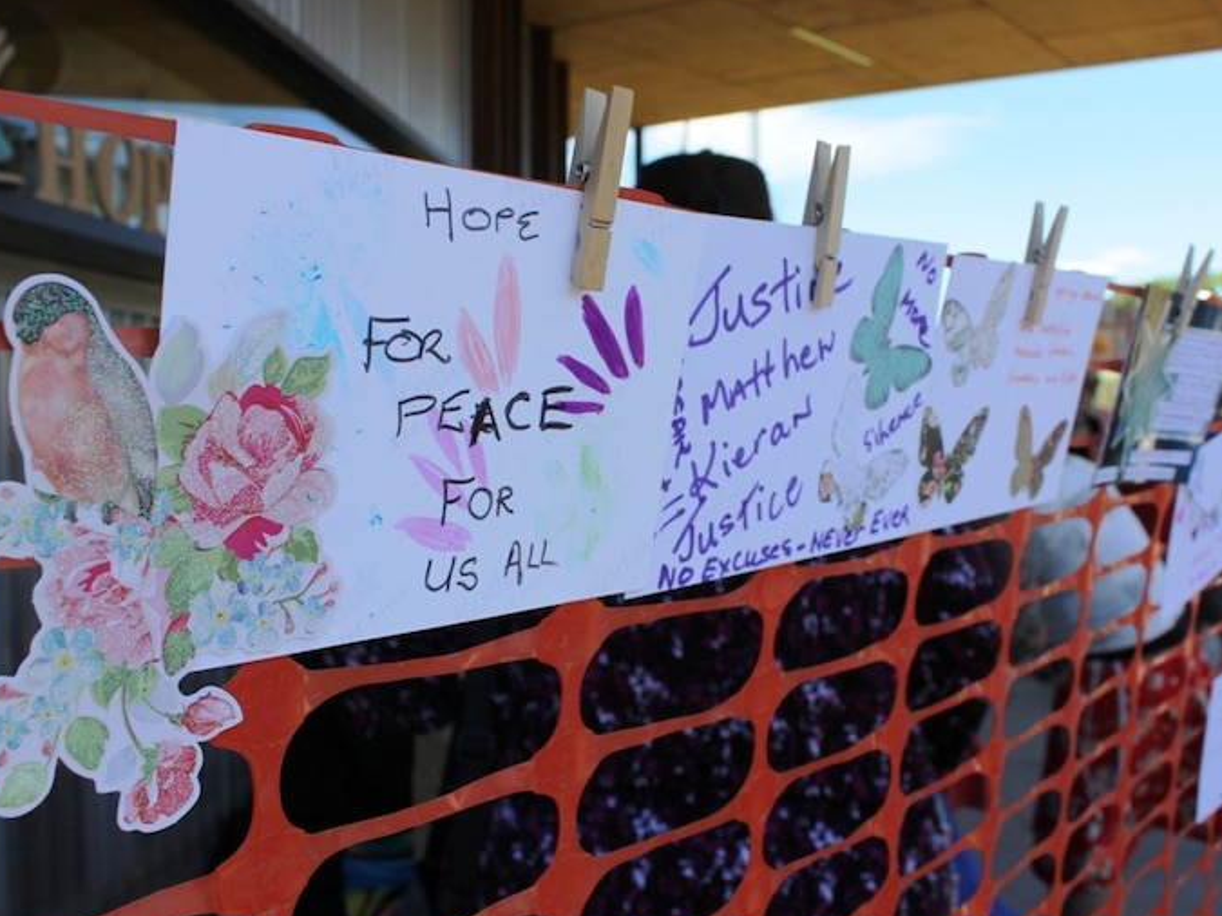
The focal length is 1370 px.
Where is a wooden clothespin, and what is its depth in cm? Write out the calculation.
Pixel: (598, 180)
Edges: (587, 290), (611, 87)
Size in pixels = √((611 − 587)² + (290 − 87)²) = 204 px
Real size ≈ 6.9 cm
Distance = focal length × real size / size in pixels = 1370 × 6.9 / 204 = 46.3 cm
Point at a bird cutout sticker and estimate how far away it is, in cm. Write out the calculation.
Pixel: (142, 547)
Edges: (120, 824), (185, 324)
Size in pixels = √((185 − 120)² + (824 − 324)²) = 504 px
Real size ≈ 14.1 cm
Distance = focal length × real size / size in pixels = 1370 × 14.1 / 504 = 38.3 cm
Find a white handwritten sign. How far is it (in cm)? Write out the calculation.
Pixel: (442, 368)
Edges: (187, 124), (649, 574)
Size in pixels = √((649 − 187)² + (574 − 124)²) = 645 px
Real size ≈ 20.7 cm
Distance = focal length × real size / size in pixels = 1370 × 20.7 / 645 = 44.0 cm
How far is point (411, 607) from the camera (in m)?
0.438
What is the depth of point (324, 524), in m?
0.416
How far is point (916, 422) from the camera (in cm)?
63.3
